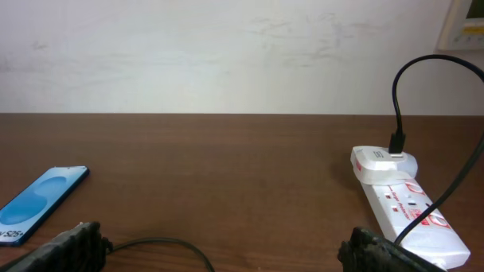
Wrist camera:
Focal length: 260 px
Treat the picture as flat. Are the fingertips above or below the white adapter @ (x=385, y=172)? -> Below
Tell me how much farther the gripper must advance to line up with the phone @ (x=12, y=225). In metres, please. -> 0.182 metres
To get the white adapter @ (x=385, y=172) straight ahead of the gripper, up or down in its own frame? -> Down
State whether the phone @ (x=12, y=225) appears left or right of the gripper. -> Left
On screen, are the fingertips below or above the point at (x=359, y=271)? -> Above
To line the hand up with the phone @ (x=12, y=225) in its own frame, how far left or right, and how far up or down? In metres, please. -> 0.278 metres to the left; 0.164 metres down
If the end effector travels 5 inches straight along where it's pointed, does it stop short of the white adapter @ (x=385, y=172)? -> Yep
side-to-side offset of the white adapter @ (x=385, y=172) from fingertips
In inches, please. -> 7.8 inches to the right
